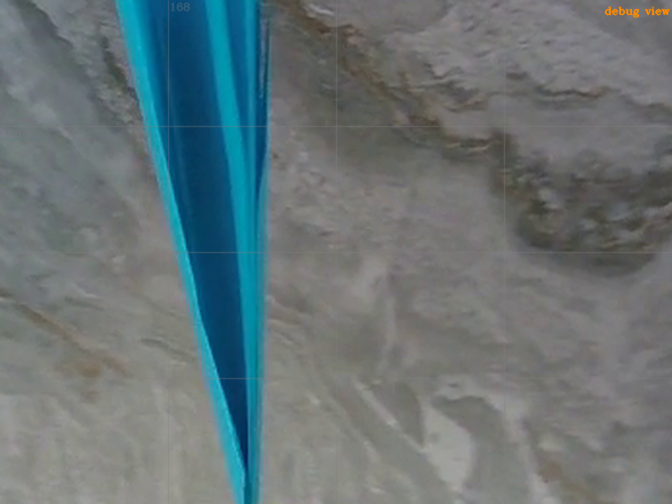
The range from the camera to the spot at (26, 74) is 0.208 meters.
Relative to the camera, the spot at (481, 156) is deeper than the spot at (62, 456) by 0.085 meters.
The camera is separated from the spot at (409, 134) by 0.278 meters.
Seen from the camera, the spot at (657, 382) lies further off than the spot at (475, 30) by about 0.045 meters.
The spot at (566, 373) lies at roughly 0.312 meters from the camera.
